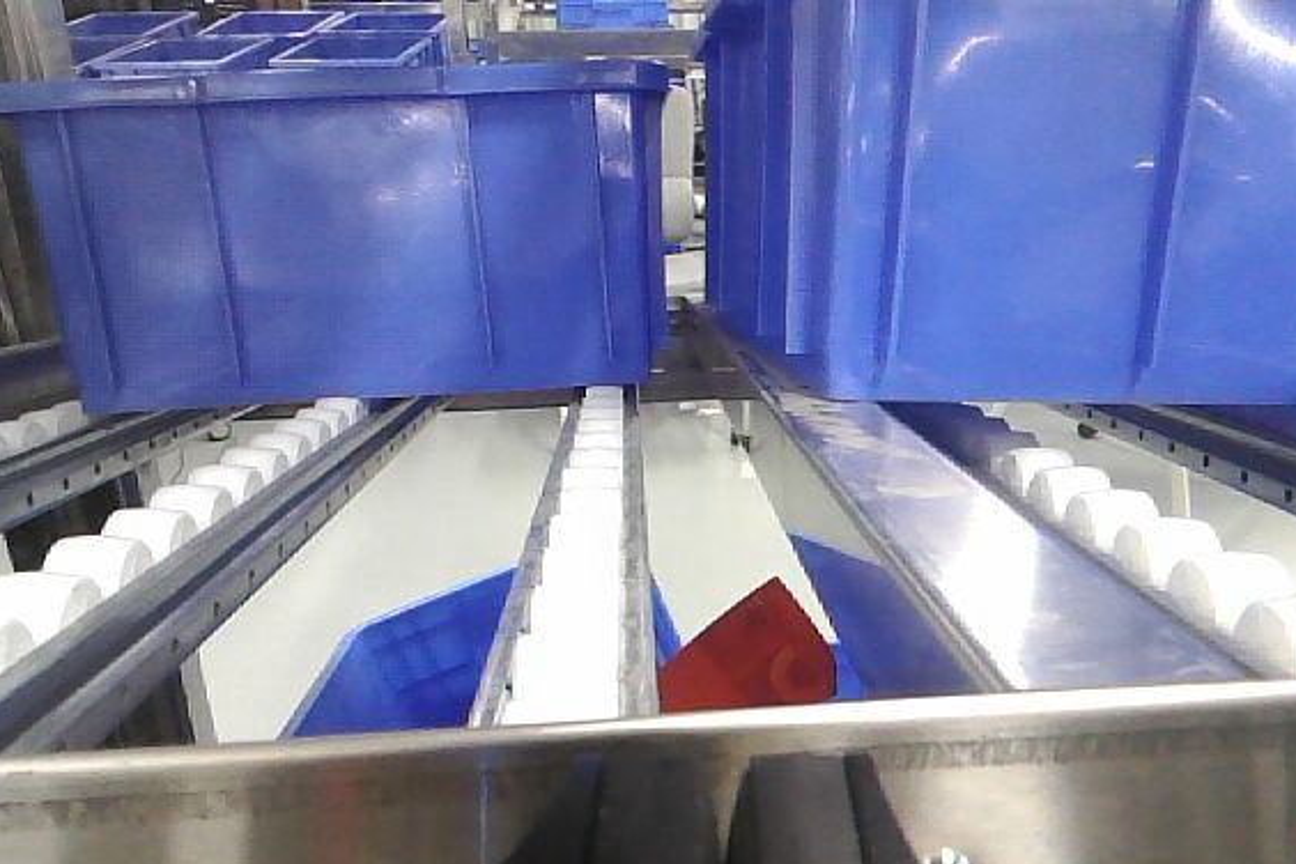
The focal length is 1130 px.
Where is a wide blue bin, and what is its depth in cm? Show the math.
Position in the image: (274, 235)
Edge pixels: (46, 247), (661, 219)
Apparent size = √((661 - 46)² + (247 - 219)²) = 616 px
Real size ≈ 32.1 cm
Distance = focal length × real size / apparent size = 1130 × 32.1 / 616 = 58.9 cm
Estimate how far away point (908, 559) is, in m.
0.270
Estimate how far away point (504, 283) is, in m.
0.624
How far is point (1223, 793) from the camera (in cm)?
16.2
